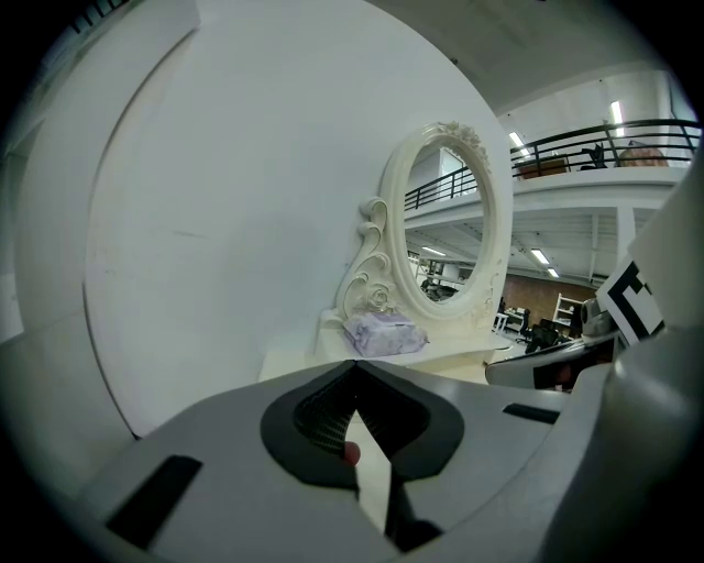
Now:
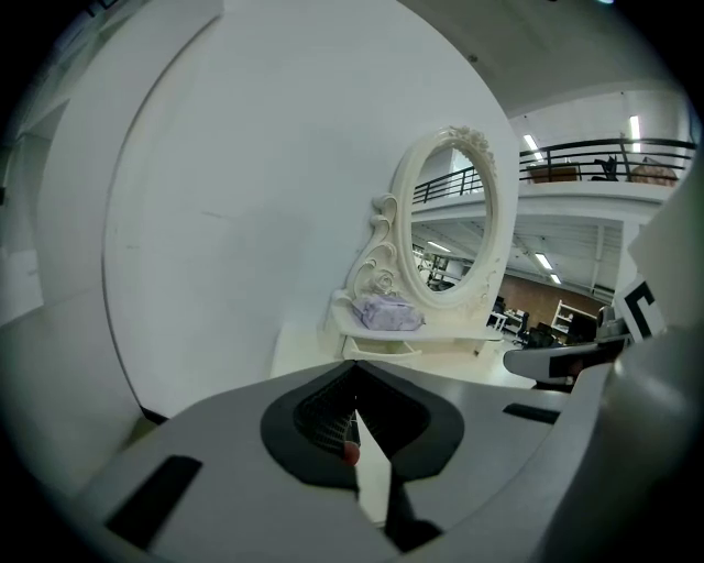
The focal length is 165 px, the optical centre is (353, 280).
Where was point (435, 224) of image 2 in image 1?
[428, 230]
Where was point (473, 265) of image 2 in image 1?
[474, 269]
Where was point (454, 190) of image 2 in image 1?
[445, 194]
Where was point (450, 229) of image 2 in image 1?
[443, 232]
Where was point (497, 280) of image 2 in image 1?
[500, 283]
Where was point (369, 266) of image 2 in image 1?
[360, 281]
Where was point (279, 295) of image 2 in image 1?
[261, 319]
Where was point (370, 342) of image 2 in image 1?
hidden
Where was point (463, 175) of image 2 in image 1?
[453, 178]
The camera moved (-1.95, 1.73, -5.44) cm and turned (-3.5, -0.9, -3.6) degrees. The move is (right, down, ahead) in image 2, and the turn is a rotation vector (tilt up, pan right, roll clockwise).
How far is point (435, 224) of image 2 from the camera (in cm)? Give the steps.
Same point in image 1: (428, 230)
Lens distortion: small
Corrected for the turn = (428, 230) rotated by (3.5, 0.9, 3.6) degrees = (436, 223)
Shift in x = 436 - 435 = 1 px, too small to triangulate
Depth by eye ≈ 427.1 cm
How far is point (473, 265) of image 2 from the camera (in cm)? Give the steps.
Same point in image 1: (474, 269)
Lens distortion: too large to triangulate
Depth by eye ≈ 62.7 cm
